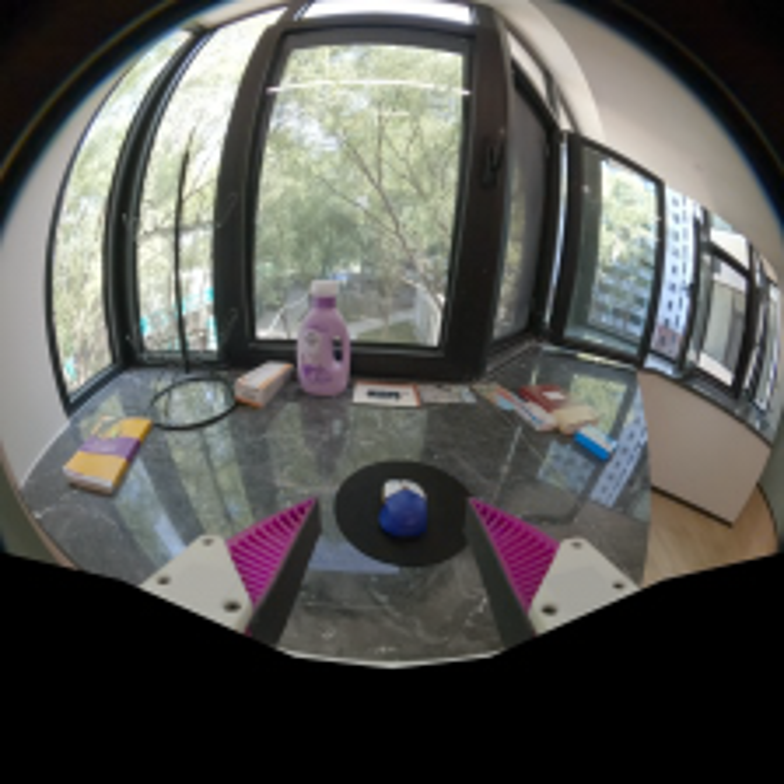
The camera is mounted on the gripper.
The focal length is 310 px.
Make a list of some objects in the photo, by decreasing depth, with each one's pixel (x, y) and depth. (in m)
- white card: [369, 393]; 0.755 m
- purple plastic bottle: [316, 369]; 0.698 m
- white and orange box: [260, 383]; 0.650 m
- blue packet: [593, 439]; 0.590 m
- round black mat: [358, 495]; 0.452 m

